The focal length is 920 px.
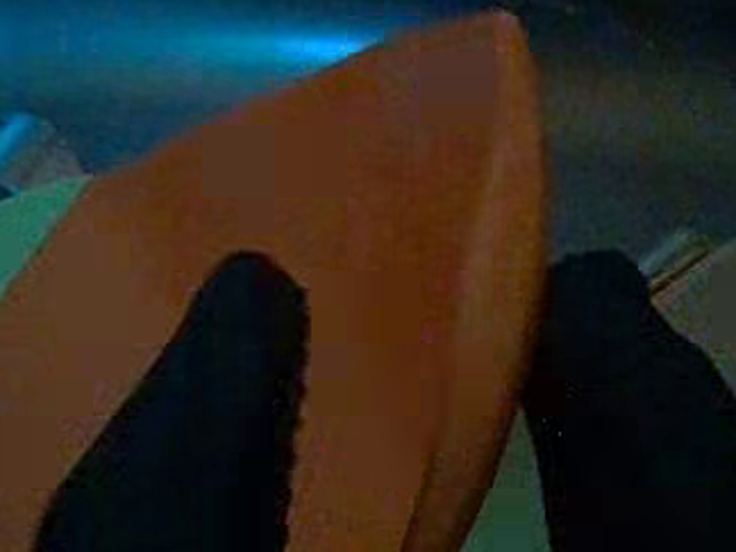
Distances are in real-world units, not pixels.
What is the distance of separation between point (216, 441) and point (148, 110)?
249 mm

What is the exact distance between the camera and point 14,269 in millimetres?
249

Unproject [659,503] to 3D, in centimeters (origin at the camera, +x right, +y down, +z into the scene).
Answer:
(2.1, 1.7, 6.8)

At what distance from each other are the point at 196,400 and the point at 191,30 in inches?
9.94

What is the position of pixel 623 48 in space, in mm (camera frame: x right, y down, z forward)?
(78, -70, 275)

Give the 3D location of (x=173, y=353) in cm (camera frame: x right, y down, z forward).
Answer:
(-1.8, 0.7, 8.2)

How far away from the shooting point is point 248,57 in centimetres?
30.3

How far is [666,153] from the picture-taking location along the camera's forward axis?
27.0 centimetres

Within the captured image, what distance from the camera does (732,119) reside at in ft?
0.870

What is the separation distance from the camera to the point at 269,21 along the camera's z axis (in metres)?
0.299

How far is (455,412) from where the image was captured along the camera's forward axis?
0.276 feet

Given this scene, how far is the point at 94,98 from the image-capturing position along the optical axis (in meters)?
0.304

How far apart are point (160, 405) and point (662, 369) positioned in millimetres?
42

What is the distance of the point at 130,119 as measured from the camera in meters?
0.301

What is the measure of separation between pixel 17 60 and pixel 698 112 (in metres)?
0.225

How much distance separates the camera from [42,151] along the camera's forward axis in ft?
0.969
